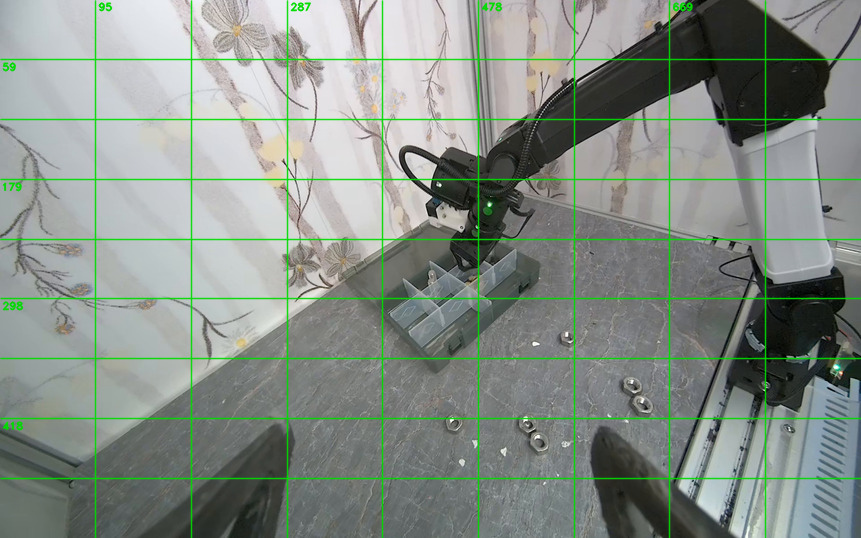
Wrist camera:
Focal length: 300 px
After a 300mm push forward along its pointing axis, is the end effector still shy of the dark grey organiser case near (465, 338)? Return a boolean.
True

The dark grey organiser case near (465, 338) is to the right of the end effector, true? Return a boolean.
True

